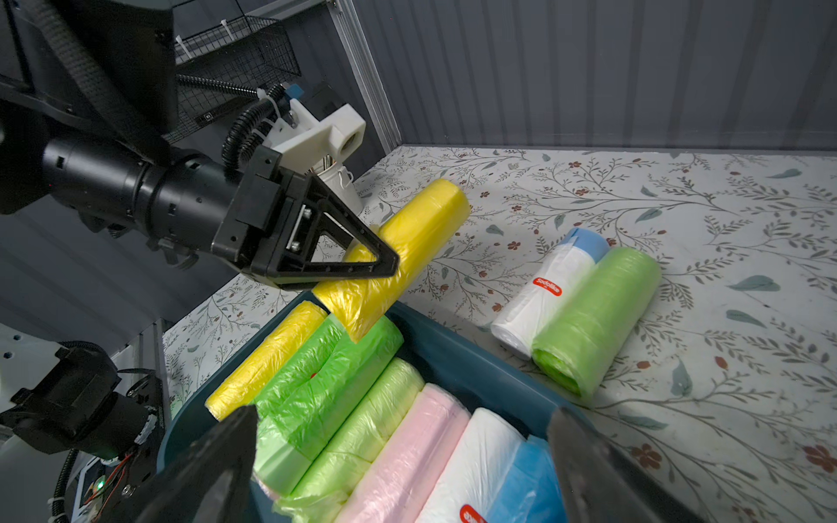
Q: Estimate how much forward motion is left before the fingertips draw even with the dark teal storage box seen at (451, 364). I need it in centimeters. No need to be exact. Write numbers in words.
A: Fourteen centimetres
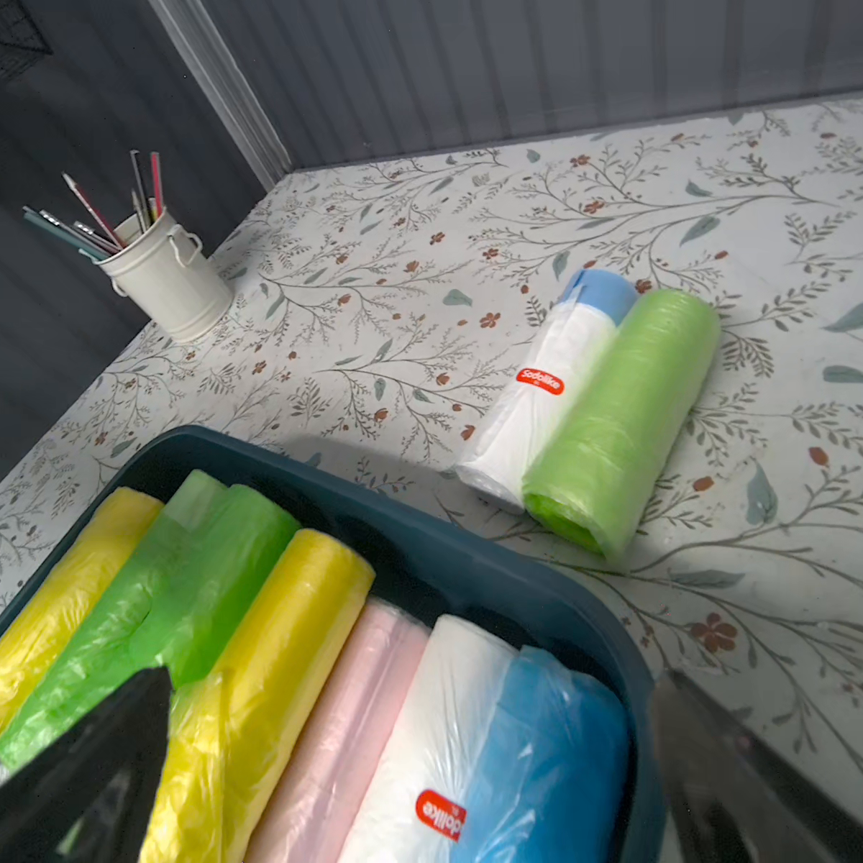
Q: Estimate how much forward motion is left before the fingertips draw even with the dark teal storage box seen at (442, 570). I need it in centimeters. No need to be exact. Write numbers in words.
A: Eleven centimetres
